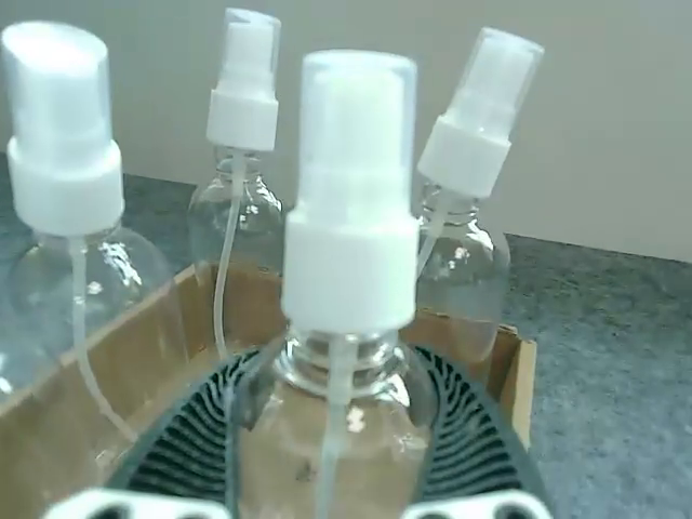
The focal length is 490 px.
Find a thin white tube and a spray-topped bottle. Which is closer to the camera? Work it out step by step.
Thin white tube: pixel (78, 248), depth ≈ 11.6 cm
Spray-topped bottle: pixel (462, 258), depth ≈ 14.8 cm
Depths: 11.6 < 14.8
Closer: thin white tube
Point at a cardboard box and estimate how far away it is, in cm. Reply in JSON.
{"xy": [251, 314], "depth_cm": 19.1}
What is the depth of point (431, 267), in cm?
15.1
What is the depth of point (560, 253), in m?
0.335
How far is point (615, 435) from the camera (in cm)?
20.0
